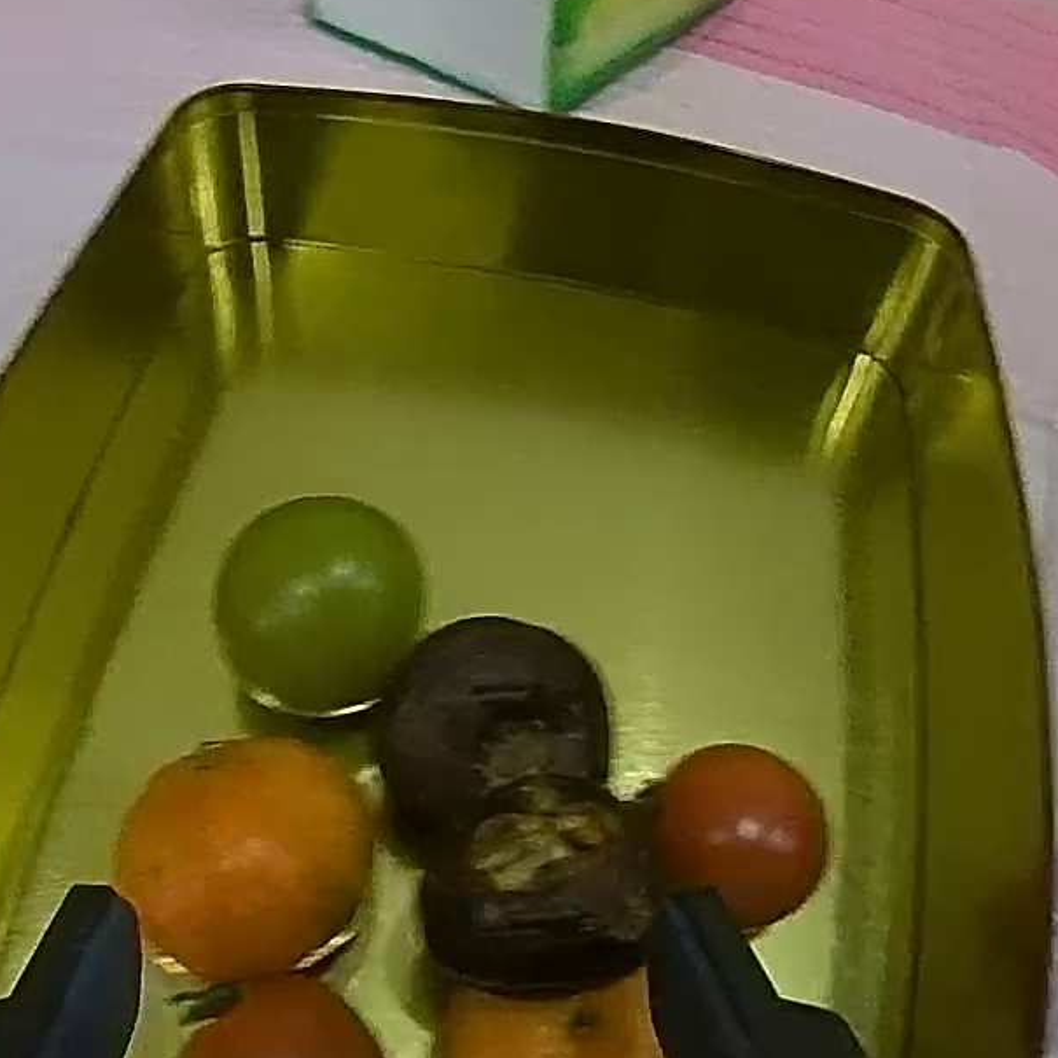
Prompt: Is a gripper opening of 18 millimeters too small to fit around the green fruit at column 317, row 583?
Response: yes

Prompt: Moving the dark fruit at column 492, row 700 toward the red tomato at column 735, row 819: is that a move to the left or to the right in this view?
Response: right

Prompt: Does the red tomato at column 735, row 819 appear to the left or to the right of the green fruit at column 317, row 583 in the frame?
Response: right

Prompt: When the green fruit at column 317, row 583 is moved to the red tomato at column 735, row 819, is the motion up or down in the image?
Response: down

